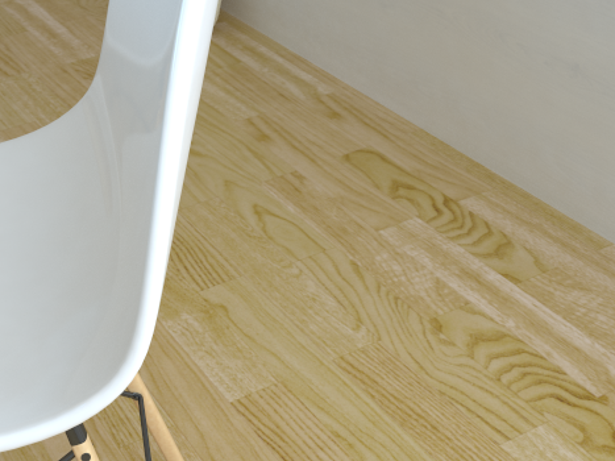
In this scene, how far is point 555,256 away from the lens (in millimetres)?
1750

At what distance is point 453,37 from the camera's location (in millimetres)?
1934

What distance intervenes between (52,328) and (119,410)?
64 cm

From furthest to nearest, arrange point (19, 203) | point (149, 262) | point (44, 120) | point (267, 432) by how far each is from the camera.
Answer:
1. point (44, 120)
2. point (267, 432)
3. point (19, 203)
4. point (149, 262)

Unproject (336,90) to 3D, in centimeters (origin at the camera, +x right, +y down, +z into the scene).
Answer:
(6, -27, 225)

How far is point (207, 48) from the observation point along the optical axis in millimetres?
722

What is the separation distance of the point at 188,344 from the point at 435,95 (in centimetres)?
70

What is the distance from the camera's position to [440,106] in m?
2.03

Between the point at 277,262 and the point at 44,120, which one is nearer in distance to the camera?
the point at 277,262

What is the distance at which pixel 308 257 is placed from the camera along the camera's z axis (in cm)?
176

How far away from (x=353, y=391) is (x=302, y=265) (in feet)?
0.95

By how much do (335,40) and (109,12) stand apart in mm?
1275

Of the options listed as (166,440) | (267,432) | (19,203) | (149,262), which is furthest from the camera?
(267,432)

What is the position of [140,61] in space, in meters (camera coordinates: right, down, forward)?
(-0.14, -0.14, 0.95)

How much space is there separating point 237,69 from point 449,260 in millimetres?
790

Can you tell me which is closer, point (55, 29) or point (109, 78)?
point (109, 78)

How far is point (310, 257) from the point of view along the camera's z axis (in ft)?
5.79

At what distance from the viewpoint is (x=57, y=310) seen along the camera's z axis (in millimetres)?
886

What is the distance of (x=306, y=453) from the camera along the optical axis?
1415 millimetres

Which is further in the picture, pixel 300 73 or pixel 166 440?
pixel 300 73

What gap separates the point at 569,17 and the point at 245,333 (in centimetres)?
64

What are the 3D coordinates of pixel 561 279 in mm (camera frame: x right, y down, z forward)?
(354, 66, 1699)

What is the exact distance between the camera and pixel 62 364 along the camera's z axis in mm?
807
